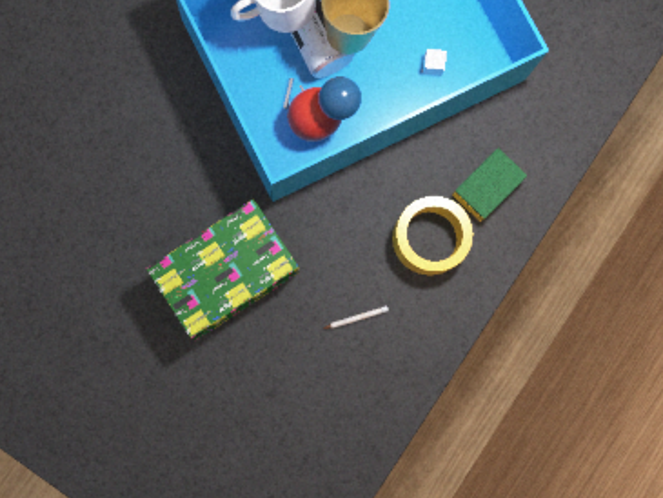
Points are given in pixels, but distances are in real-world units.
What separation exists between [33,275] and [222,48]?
1.379ft

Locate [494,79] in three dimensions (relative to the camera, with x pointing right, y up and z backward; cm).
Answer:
(21.3, 22.2, -124.0)

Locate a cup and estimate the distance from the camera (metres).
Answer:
(353,11), 1.276 metres

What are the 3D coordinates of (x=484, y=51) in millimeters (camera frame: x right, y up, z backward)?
(217, 282, -1352)

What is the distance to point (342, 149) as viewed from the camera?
3.942 feet

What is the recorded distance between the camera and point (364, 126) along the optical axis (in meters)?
1.33

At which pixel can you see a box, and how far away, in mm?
[224, 269], 1219 mm

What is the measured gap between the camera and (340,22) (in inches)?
50.27

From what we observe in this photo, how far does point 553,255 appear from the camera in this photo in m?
2.13

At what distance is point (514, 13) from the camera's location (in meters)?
1.27

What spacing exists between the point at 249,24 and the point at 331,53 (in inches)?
5.83

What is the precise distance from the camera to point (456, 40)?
4.437 ft

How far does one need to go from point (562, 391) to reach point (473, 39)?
2.468 feet

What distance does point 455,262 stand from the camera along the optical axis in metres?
1.26

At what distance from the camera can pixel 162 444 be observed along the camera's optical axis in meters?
1.25
